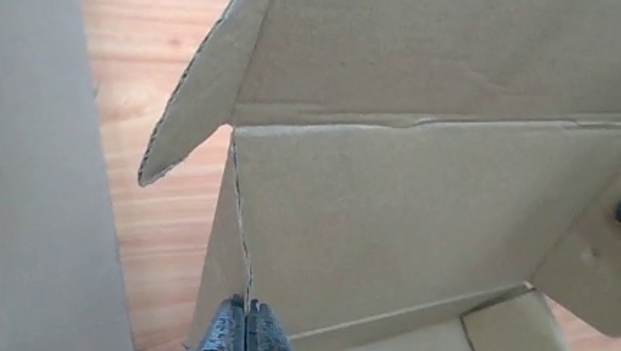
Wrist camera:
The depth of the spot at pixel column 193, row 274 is 32.7 cm.
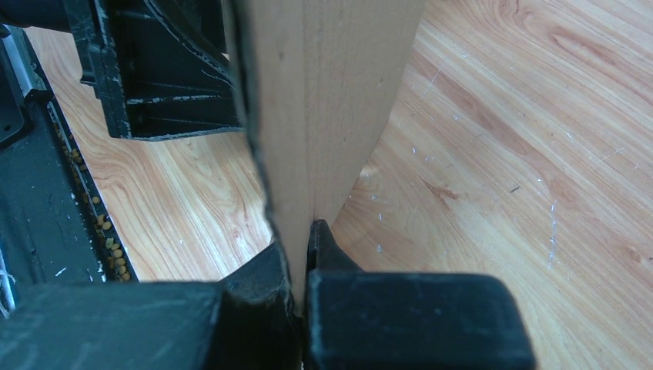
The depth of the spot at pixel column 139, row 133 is 17.1 cm.
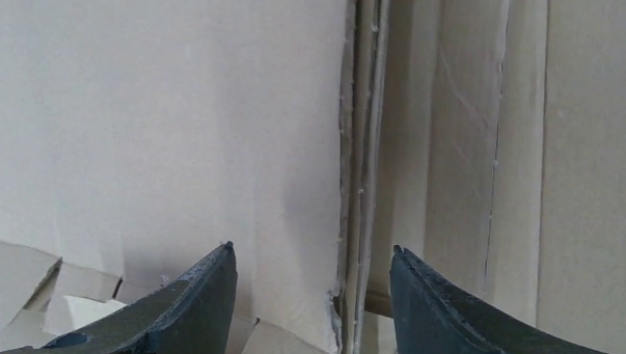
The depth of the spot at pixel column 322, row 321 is 16.4 cm.
